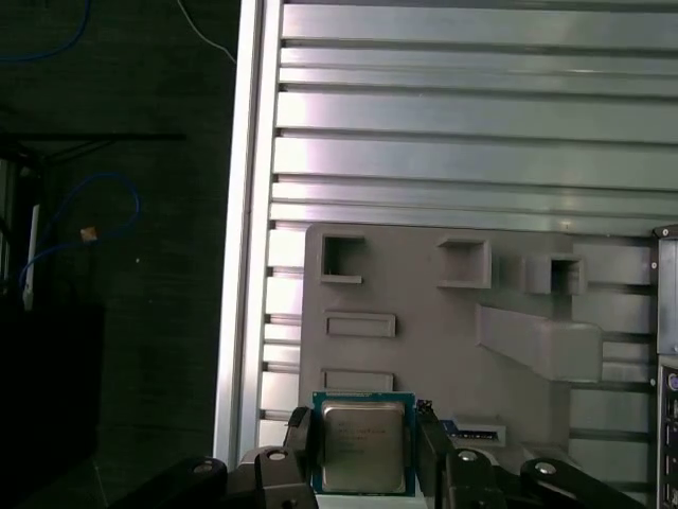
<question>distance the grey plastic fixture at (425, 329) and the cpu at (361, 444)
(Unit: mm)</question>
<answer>Approximately 206mm</answer>
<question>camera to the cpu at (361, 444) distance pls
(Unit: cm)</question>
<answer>Approximately 14.4cm</answer>
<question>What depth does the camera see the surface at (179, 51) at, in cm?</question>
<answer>Approximately 126.0cm</answer>
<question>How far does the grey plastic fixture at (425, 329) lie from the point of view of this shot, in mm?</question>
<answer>Approximately 340mm</answer>
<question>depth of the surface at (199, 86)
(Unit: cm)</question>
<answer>Approximately 124.9cm</answer>
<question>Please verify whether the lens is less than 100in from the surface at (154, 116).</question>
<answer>Yes</answer>
